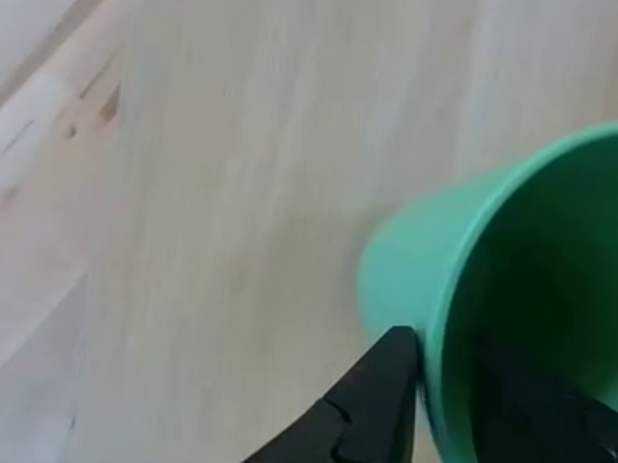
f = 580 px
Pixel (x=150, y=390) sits 8.2 in from the camera.
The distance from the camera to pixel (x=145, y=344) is 8.2 in.
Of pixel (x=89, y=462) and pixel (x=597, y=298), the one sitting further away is pixel (x=89, y=462).
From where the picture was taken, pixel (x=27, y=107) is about 13.4 in away.
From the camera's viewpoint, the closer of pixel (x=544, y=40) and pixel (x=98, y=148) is pixel (x=544, y=40).
